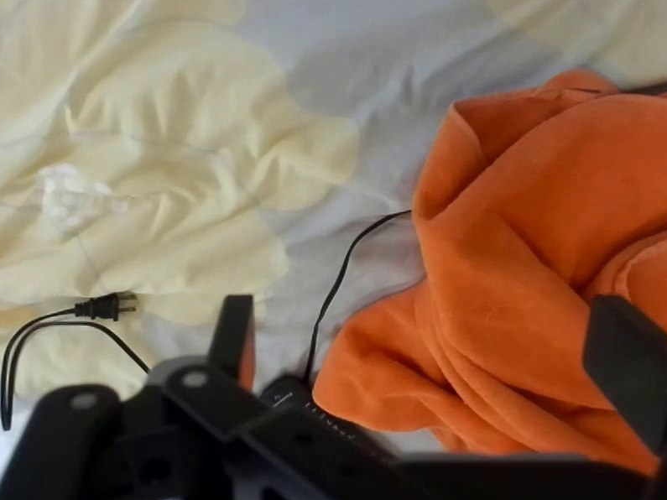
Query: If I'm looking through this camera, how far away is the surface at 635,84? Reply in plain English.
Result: Seen from the camera, the surface at 635,84 lies at a depth of 0.481 m.
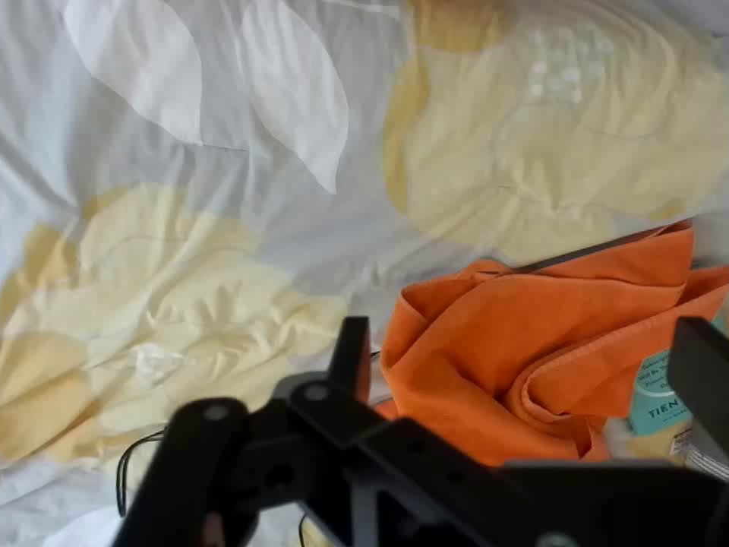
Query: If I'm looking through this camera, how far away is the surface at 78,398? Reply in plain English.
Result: Seen from the camera, the surface at 78,398 lies at a depth of 0.692 m.
